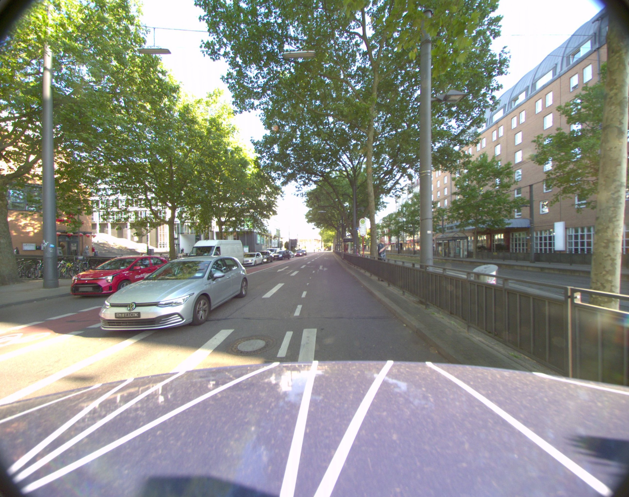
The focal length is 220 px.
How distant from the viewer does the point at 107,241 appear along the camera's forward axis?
177 feet

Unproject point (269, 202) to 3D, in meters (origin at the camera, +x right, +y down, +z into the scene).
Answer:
(-6.42, -6.68, 30.71)

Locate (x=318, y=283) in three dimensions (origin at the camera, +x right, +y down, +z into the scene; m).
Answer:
(0.12, 1.58, 10.67)

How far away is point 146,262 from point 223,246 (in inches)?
269

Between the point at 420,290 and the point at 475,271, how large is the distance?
13158mm

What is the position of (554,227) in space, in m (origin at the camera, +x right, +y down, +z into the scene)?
(30.22, -3.02, 27.90)

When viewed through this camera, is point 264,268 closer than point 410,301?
No

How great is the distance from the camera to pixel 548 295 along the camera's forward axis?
310 inches

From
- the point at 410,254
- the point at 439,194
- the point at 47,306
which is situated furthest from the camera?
the point at 439,194

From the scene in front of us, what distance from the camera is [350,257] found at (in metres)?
18.7

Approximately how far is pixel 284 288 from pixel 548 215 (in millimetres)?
37648

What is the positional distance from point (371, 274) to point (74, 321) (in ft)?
32.8

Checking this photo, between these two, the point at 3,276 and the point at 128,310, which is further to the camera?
the point at 3,276

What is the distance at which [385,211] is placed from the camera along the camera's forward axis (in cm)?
4329

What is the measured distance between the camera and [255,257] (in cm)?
2414

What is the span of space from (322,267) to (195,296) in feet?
49.3

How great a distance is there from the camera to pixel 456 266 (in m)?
19.7

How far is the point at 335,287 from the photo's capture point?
9.41 metres

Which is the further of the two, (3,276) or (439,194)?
(439,194)

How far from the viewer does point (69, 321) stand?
18.8ft

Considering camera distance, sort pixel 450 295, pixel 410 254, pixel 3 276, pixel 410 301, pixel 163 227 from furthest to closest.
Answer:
pixel 163 227
pixel 410 254
pixel 3 276
pixel 410 301
pixel 450 295

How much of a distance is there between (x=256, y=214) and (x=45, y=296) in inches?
1060

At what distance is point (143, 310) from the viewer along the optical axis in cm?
401
